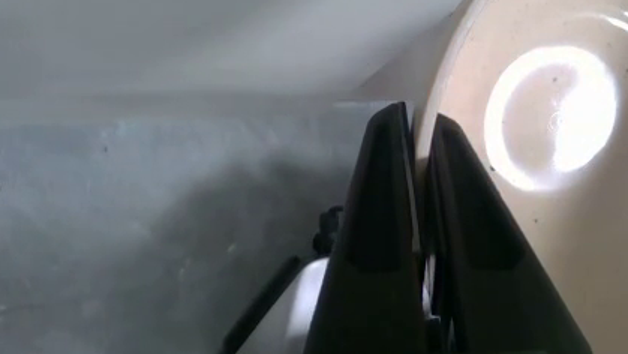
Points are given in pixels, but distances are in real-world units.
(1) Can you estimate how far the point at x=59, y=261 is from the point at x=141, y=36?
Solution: 17.6 inches
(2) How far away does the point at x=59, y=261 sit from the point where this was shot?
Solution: 27.7 inches
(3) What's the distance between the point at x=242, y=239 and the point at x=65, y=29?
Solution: 18.5 inches
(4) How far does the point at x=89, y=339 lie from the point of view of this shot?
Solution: 28.1 inches
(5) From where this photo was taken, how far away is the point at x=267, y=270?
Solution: 30.8 inches
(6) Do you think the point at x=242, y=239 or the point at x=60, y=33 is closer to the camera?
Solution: The point at x=60, y=33
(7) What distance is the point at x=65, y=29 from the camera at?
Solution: 13.6 inches
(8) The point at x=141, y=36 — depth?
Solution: 14.6 inches
